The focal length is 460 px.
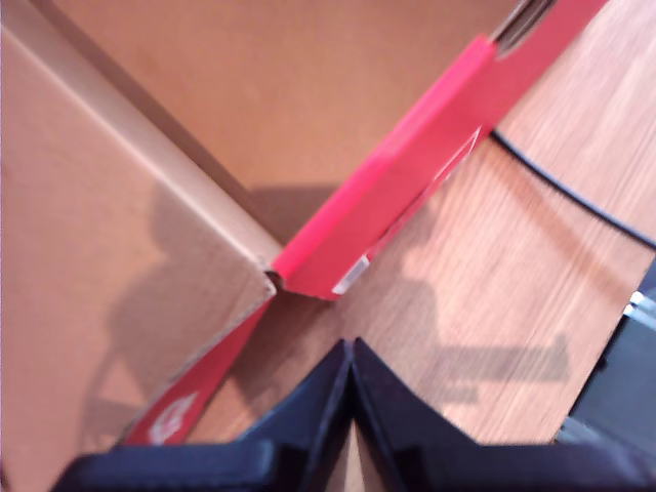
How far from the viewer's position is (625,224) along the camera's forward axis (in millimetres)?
213

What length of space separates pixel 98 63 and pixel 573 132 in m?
0.262

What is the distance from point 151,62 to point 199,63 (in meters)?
0.030

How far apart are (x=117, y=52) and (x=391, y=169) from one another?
0.727ft

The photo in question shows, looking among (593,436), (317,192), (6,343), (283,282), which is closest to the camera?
(283,282)

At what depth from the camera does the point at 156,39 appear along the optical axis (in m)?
0.268

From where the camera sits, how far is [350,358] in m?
0.116

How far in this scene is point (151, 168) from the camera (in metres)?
0.141

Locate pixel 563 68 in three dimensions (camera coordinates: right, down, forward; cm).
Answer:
(11.0, -9.3, 23.0)

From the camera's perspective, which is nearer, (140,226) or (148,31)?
(140,226)

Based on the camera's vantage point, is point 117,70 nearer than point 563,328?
No

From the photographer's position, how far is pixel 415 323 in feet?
0.720

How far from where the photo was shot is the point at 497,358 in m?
0.211

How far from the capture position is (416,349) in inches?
8.56

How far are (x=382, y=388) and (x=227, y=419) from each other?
0.493ft

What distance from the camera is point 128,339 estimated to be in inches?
6.00

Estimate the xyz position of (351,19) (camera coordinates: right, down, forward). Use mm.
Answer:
(6, -127, 250)

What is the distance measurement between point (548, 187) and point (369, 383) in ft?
0.537

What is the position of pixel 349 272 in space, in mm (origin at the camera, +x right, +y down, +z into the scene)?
(4, 7, 195)

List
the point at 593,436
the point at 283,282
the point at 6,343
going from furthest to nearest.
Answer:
the point at 593,436
the point at 6,343
the point at 283,282

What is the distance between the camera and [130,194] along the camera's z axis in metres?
0.144

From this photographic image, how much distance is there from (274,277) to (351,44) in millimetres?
166

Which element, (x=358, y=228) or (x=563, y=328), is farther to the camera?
(x=563, y=328)
